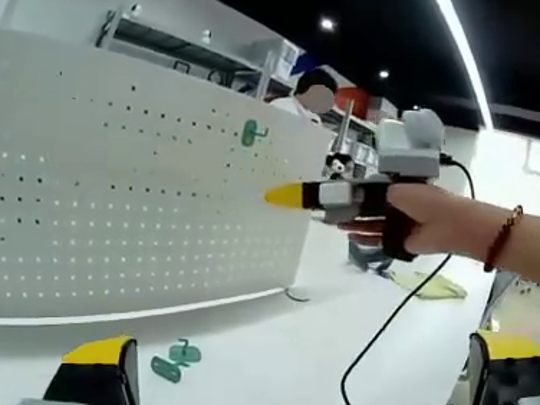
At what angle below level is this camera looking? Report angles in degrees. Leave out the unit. 9
